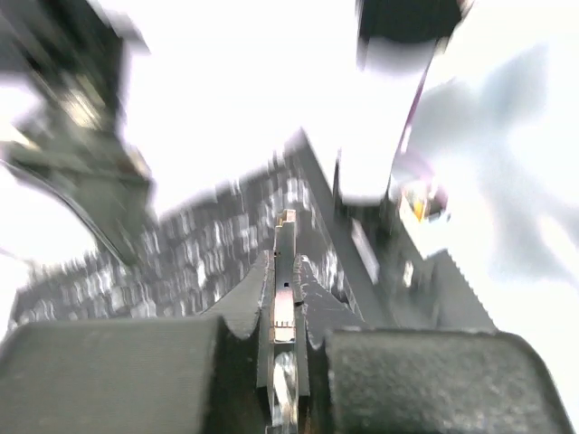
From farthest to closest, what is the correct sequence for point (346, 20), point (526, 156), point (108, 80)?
point (346, 20) → point (526, 156) → point (108, 80)

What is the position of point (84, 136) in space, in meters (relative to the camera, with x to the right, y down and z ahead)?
(-0.159, -0.065, 0.269)

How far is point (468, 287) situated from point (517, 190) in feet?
0.577

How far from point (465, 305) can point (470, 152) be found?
0.859 ft

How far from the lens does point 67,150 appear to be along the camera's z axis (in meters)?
0.251

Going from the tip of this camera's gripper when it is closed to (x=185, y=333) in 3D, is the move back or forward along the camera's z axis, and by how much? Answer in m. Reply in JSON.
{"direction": "back", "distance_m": 0.108}

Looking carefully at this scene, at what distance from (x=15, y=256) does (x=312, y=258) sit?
0.713m

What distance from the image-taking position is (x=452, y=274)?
489 mm

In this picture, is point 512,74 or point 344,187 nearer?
point 344,187

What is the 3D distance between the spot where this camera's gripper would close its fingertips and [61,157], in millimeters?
197

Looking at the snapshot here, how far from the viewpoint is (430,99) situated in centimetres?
66.3

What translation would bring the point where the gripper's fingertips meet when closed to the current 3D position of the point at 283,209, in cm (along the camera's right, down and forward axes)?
(-1.1, -3.9, 49.9)

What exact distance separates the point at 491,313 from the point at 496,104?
1.224 feet

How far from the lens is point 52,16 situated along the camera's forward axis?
0.233m

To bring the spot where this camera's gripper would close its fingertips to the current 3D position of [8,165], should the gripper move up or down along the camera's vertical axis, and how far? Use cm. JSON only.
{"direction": "up", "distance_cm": 5.5}

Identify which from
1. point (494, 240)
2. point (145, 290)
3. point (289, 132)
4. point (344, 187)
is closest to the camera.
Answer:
point (344, 187)

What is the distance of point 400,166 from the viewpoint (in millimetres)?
612

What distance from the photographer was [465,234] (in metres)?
0.515

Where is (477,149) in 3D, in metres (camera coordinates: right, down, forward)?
(0.308, -0.117, 0.578)

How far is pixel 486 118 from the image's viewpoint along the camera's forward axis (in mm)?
602

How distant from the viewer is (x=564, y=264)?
45.4cm

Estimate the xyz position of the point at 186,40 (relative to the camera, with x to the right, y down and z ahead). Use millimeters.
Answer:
(-163, -283, 549)

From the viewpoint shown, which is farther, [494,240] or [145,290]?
[145,290]

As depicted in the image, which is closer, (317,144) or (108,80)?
(108,80)

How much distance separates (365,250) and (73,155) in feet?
1.380

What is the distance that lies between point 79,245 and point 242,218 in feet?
1.350

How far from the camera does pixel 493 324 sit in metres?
0.442
